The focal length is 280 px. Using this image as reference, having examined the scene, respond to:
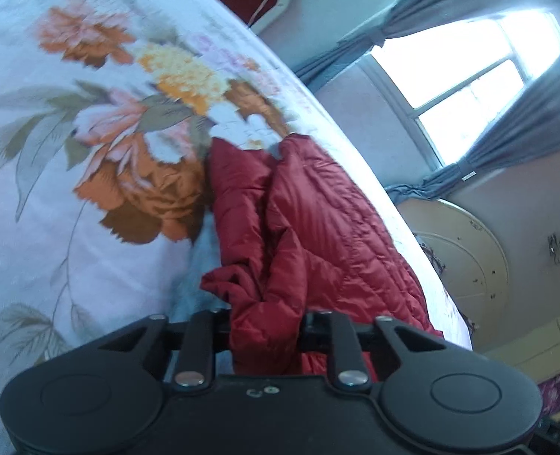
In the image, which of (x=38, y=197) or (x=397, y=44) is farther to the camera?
(x=397, y=44)

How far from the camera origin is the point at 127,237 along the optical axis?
126 millimetres

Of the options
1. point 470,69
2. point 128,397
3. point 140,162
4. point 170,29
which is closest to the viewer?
point 128,397

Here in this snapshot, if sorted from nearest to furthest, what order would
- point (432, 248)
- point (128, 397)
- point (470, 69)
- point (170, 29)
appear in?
point (128, 397)
point (170, 29)
point (470, 69)
point (432, 248)

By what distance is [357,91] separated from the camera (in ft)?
4.396

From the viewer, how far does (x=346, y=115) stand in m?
1.427

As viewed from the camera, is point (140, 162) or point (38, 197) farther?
point (140, 162)

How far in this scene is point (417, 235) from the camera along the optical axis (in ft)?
5.289

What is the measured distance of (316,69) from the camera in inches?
46.68

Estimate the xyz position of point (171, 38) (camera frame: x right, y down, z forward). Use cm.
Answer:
(-12.5, -22.3, 25.4)

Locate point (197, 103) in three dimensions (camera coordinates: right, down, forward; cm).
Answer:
(-7.6, -11.6, 23.4)

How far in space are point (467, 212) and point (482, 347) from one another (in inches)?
63.98

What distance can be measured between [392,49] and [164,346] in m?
1.626

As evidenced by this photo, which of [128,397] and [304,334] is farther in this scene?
[304,334]

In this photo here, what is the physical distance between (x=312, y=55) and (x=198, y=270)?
4.808ft

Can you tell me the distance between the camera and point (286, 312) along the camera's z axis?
108 millimetres

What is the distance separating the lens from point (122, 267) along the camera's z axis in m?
0.117

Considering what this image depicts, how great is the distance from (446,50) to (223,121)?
1.531 meters

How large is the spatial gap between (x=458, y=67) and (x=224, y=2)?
1.317 meters

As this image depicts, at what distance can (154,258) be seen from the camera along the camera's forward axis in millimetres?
134

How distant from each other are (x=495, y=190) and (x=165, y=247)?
1.898 metres

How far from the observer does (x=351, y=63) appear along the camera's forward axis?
1135 mm

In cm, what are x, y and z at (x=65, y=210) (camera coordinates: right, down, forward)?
(-10.0, -0.8, 10.2)
